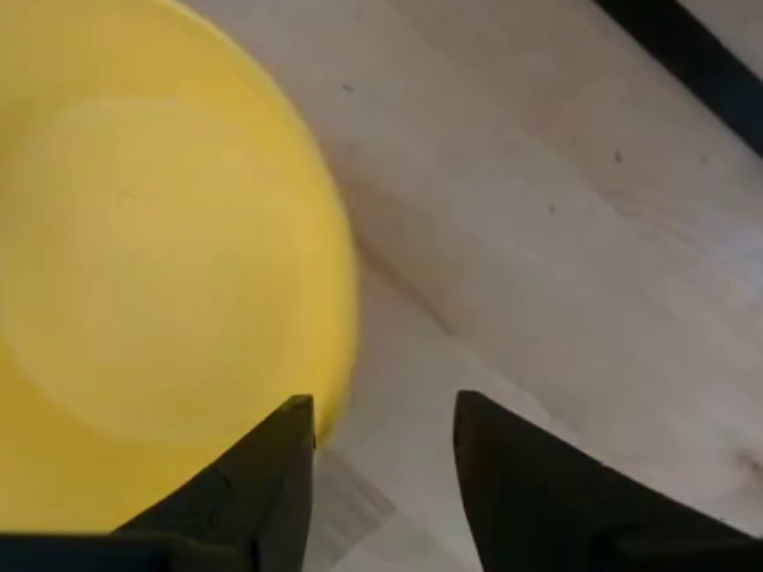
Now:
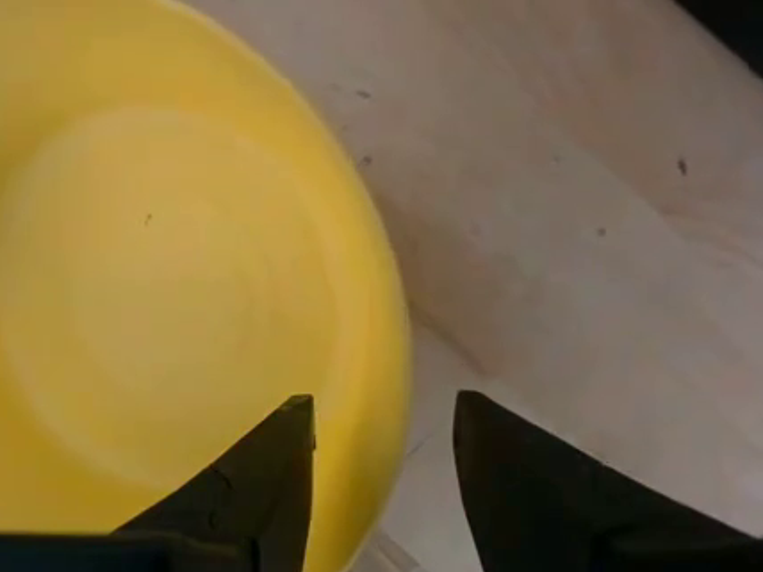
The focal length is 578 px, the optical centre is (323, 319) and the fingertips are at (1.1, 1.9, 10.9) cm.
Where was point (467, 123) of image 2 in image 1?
[437, 115]
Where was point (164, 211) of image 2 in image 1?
[145, 191]
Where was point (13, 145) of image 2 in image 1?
[9, 130]
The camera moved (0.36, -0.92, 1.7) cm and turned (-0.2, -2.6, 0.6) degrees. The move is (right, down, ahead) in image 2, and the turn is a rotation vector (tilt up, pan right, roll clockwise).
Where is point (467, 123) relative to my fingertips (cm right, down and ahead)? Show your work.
Match in image 1: (437, 115)
Lens distortion: small
Without the rotation = (437, 115) rotated by (0.2, 2.6, -0.6) degrees = (462, 109)
Shift in y = 109 - 123 = -14 px
Pixels from centre = 109 - 319 = -210 px
Depth = (focal length · move down - pixels from centre · move ahead) / shift = (578 · (-0.92) - (-210) · 1.7) / (-14) = (-531.76 - (-357)) / (-14) = -174.76 / (-14) = 12.5 cm
Right of the camera = (x - centre x) · depth / focal length = (467 - 323) · 12.5 / 578 = 3.1 cm
Down from the camera = (y - centre y) · depth / focal length = (123 - 319) · 12.5 / 578 = -4.2 cm
From the fingertips = (right, down, depth) - fingertips = (3.1, -4.2, 12.5) - (1.1, 1.9, 10.9) = (2.0, -6.1, 1.6) cm
Between the fingers? no
